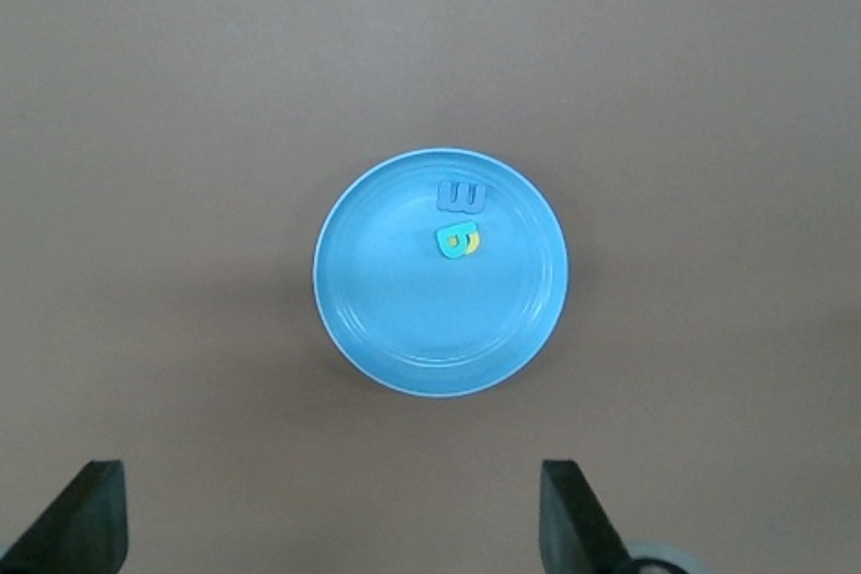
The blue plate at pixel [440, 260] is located 405 millimetres from the end effector's fingertips.
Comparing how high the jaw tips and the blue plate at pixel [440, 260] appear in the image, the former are lower.
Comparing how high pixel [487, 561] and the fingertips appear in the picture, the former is lower.
